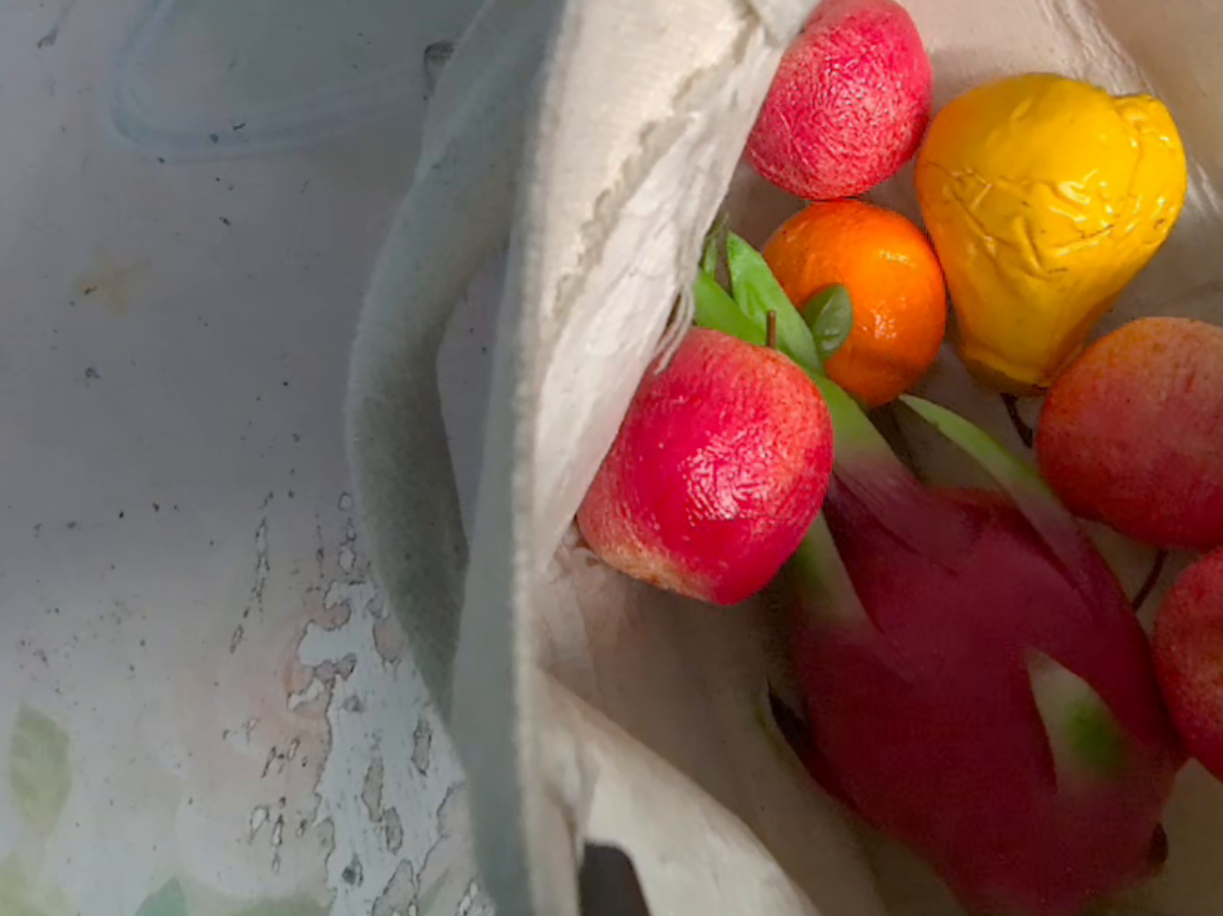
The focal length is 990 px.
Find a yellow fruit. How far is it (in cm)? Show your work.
Location: (1050, 164)
Opposite edges: (1024, 76), (1091, 326)
Span in pixels = sqrt((1091 - 1024)**2 + (326 - 76)**2) = 259 px
Physical span ~ 6.1 cm
Depth = focal length * physical span / span in pixels = 990 * 6.1 / 259 = 23.3 cm
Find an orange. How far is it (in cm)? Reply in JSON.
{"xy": [853, 244], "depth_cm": 25.9}
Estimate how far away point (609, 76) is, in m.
0.083
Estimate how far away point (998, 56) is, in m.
0.283
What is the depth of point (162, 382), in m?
0.316
